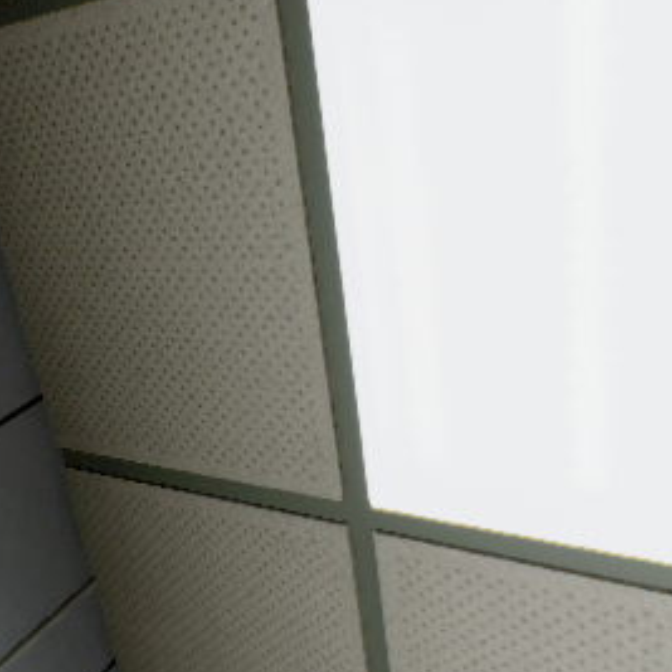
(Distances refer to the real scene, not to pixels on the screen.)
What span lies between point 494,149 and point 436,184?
0.09 meters

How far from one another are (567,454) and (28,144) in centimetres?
114

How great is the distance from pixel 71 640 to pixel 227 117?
1398 millimetres

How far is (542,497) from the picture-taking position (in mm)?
1368

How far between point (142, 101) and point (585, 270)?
30.3 inches

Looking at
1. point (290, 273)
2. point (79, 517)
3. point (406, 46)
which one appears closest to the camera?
point (406, 46)

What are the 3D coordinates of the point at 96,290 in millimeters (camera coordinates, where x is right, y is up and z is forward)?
(-503, 94, 1620)

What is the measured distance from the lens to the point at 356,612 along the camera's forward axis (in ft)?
5.40

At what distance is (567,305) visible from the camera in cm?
123

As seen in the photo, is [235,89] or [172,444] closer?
[235,89]

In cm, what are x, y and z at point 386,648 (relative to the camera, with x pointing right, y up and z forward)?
(9, -63, 166)

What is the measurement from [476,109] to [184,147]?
0.50m

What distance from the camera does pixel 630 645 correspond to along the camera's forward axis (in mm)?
1404

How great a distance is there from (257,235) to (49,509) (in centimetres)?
95

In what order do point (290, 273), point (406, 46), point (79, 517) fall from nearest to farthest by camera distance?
point (406, 46), point (290, 273), point (79, 517)

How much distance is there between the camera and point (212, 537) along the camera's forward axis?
1.75 meters

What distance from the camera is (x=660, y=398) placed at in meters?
1.23

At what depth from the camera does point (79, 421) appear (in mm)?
1805

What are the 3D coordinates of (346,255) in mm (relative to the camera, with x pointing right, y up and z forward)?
(4, 128, 1348)

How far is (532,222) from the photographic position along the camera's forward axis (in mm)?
1209

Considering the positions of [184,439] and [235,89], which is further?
[184,439]

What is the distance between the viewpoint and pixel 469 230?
125 cm

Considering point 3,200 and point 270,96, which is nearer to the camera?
point 270,96
